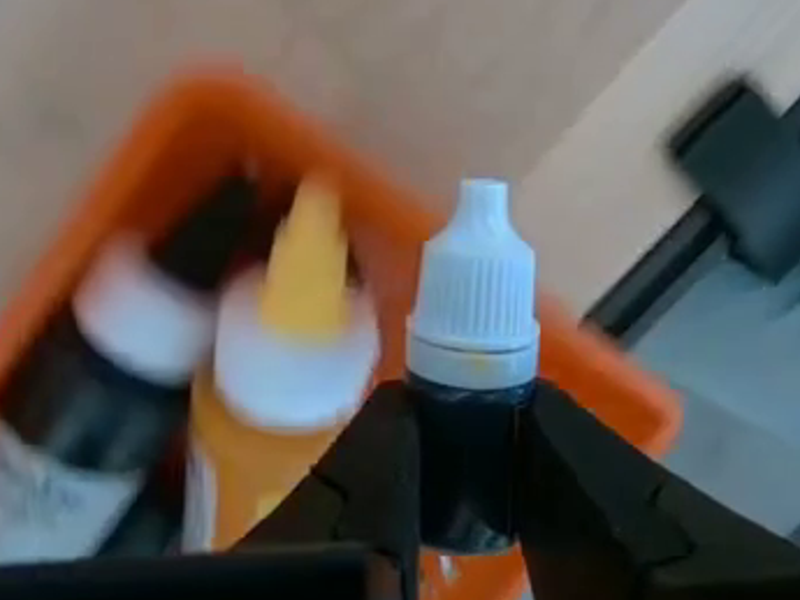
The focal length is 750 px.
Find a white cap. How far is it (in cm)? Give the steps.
Position in the image: (471, 325)
Edge pixels: (473, 179), (473, 388)
Apparent size = 388 − 179 = 209 px
True size ≈ 2.6 cm
Depth = focal length × true size ÷ apparent size = 750 × 2.6 ÷ 209 = 9.3 cm
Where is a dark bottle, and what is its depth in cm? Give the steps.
Position in the image: (33, 499)
Edge pixels: (35, 343), (174, 435)
Apparent size = √((174 − 35)² + (435 − 343)²) = 167 px
True size ≈ 3.1 cm
Depth = focal length × true size ÷ apparent size = 750 × 3.1 ÷ 167 = 13.9 cm
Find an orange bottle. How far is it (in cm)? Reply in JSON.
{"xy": [281, 388], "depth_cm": 12.6}
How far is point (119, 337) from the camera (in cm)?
13.3
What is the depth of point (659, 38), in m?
0.173
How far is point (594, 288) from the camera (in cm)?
20.2
